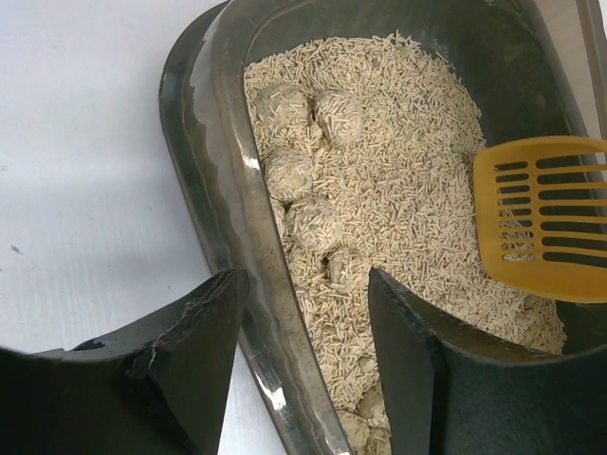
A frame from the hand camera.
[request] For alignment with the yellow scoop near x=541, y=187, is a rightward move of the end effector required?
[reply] yes
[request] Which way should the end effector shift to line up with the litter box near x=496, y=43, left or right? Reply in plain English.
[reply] For alignment with the litter box near x=496, y=43, the direction of travel is right.
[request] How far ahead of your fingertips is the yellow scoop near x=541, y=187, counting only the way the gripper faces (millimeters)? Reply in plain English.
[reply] In the gripper's forward direction, the gap from the tips to the yellow scoop near x=541, y=187 measures 109mm.
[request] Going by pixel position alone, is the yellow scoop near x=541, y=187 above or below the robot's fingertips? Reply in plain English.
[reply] The yellow scoop near x=541, y=187 appears above the robot's fingertips in the image.
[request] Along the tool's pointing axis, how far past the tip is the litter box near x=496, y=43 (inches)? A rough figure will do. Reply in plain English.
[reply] The remaining forward travel before the fingers are even with the litter box near x=496, y=43 is 8in.
